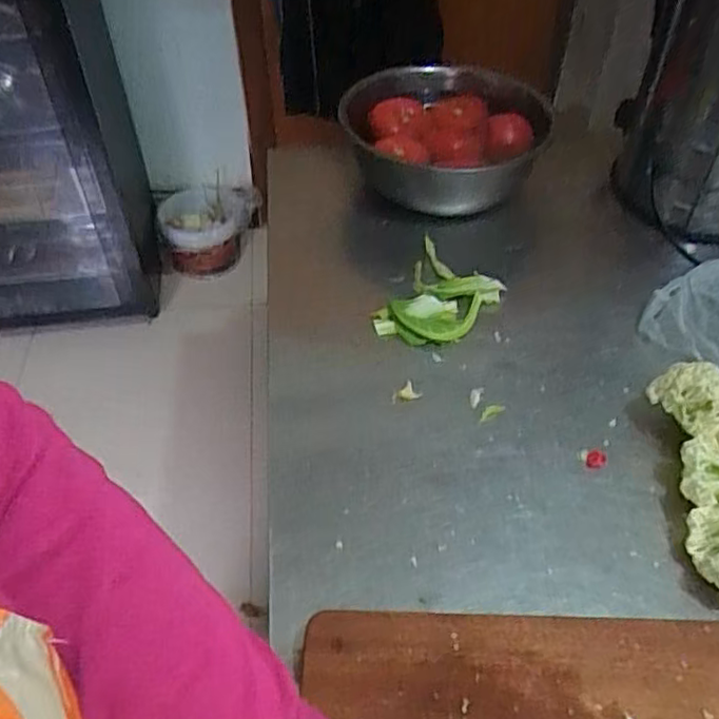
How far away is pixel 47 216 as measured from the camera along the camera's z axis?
5.824 ft

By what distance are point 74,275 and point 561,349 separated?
154.0 cm

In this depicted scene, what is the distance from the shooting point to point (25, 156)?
1630mm

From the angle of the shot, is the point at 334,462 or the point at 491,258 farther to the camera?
the point at 491,258

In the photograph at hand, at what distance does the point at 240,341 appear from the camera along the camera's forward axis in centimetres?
187.9

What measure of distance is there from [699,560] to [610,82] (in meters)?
1.436

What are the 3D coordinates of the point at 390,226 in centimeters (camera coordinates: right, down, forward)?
(4.0, -17.0, 87.6)

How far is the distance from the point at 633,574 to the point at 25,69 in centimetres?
148.2

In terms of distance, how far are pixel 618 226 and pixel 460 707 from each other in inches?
26.60

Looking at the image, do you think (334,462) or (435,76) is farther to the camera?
(435,76)

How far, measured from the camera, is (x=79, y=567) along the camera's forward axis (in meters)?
0.281

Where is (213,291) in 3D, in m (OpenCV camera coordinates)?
(-0.412, -0.192, 1.936)

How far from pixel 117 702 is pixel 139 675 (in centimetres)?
1.4

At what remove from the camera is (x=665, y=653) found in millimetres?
487

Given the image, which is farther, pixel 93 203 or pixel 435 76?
pixel 93 203

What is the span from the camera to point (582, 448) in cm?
64.6

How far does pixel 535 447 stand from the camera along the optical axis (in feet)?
2.137

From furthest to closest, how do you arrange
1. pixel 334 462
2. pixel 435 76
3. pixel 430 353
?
pixel 435 76 > pixel 430 353 > pixel 334 462

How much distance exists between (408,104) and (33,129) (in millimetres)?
1045

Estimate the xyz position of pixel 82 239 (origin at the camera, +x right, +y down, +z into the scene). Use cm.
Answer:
(-74.9, -32.4, 185.6)

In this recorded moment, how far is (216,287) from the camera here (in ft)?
6.362

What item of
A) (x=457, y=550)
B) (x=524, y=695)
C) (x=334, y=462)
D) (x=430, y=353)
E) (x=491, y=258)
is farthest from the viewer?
(x=491, y=258)

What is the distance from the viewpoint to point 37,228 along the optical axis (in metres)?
1.786
